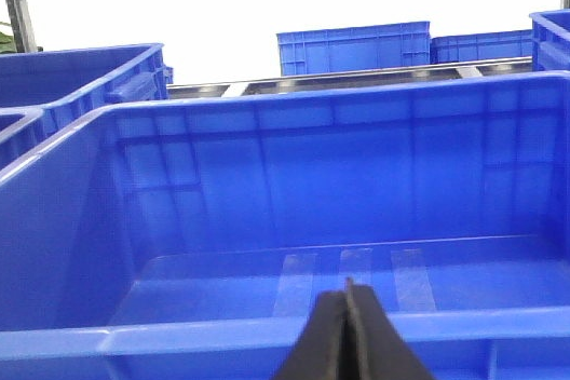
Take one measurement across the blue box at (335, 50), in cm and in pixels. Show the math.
True span ≈ 41.6 cm
Endpoints: (280, 55), (428, 42)
Span in pixels = √((428 - 280)² + (55 - 42)²) = 149 px
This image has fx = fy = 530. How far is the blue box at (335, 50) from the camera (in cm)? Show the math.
Distance = focal length · true span / span in pixels = 530 · 41.6 / 149 = 148.0 cm
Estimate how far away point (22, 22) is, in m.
1.997
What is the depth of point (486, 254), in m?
0.499
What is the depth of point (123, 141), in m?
0.487
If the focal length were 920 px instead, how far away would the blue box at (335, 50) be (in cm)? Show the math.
Distance = focal length · true span / span in pixels = 920 · 41.6 / 149 = 256.9 cm
